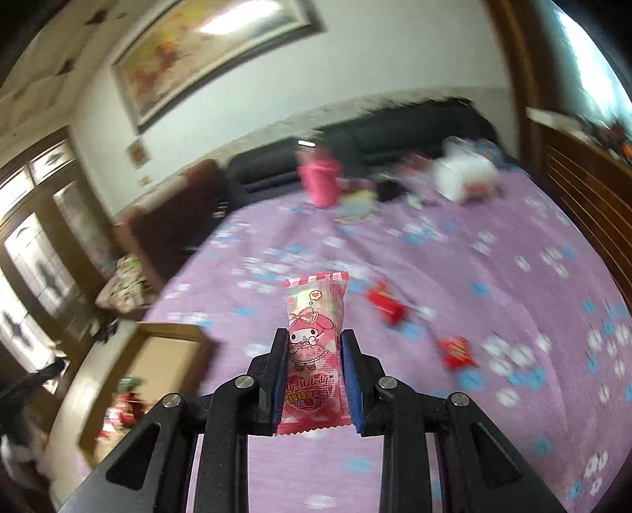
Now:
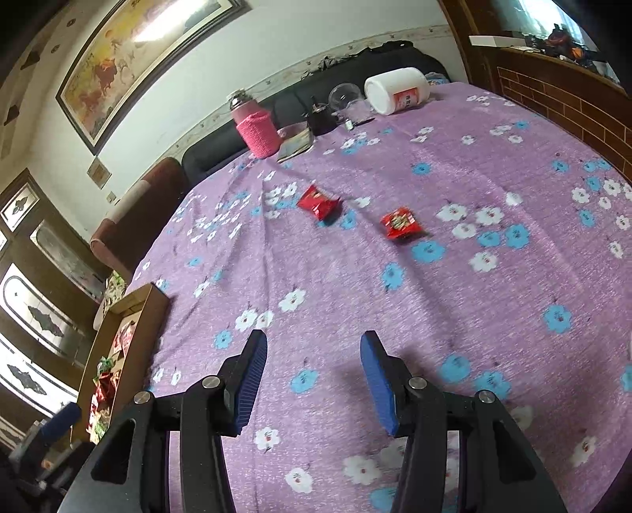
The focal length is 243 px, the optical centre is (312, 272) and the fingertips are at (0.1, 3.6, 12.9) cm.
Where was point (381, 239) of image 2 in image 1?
[439, 361]
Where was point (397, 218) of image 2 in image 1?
[456, 347]
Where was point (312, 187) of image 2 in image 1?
[378, 279]
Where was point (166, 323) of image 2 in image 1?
[208, 369]
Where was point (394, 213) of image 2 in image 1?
[454, 341]
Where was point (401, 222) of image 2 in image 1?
[459, 351]
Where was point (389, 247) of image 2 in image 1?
[445, 371]
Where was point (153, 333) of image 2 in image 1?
[194, 376]
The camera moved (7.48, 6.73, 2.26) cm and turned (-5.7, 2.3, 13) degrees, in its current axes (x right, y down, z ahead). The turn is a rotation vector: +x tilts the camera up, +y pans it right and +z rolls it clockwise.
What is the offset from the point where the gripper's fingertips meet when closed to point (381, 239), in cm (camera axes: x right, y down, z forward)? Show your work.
Match in image 1: (439, 361)
Lens distortion: too large to triangulate
Estimated depth ≈ 19.5 cm
Right of the camera ≈ 5.8 cm
Down from the camera ≈ -2.8 cm
From the fingertips = (right, down, depth) - fingertips = (5.8, -2.8, 19.5) - (0.1, 3.6, 12.9) = (5.7, -6.4, 6.6) cm
Between the fingers? no
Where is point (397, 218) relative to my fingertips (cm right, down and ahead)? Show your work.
Match in image 1: (456, 347)
Lens distortion: too large to triangulate
Estimated depth ≈ 19.2 cm
Right of the camera ≈ 7.2 cm
Down from the camera ≈ -4.5 cm
From the fingertips = (right, down, depth) - fingertips = (7.2, -4.5, 19.2) - (0.1, 3.6, 12.9) = (7.1, -8.1, 6.3) cm
Between the fingers? no
